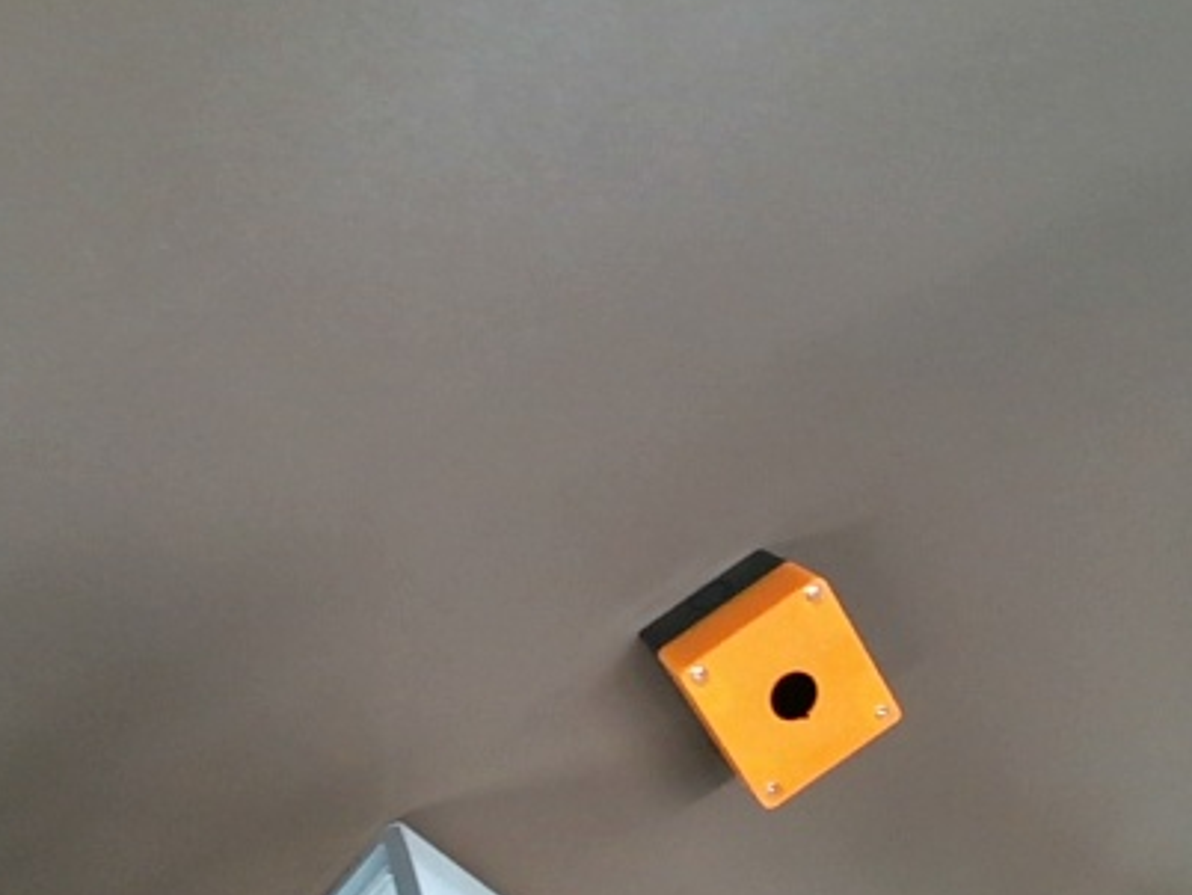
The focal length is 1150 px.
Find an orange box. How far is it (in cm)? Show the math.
Pixel: (763, 650)
Edges: (713, 580), (839, 760)
Apparent size = sqrt((839 - 713)^2 + (760 - 580)^2) = 220 px
Real size ≈ 9.5 cm
Distance = focal length * real size / apparent size = 1150 * 9.5 / 220 = 49.7 cm
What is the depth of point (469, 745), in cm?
52.2
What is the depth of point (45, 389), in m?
0.45
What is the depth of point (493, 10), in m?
0.44
